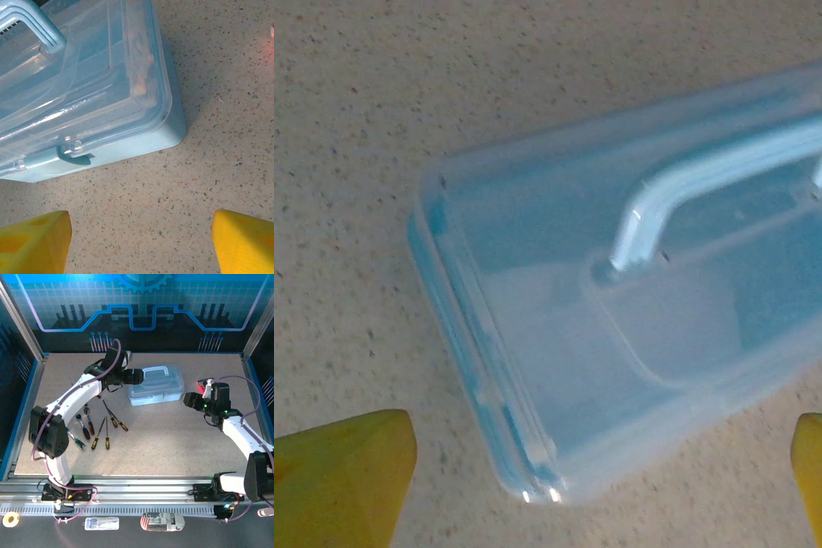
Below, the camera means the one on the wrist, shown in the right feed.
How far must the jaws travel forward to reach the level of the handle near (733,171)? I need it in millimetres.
95 mm
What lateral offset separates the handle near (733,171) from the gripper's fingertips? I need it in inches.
1.9 in to the right
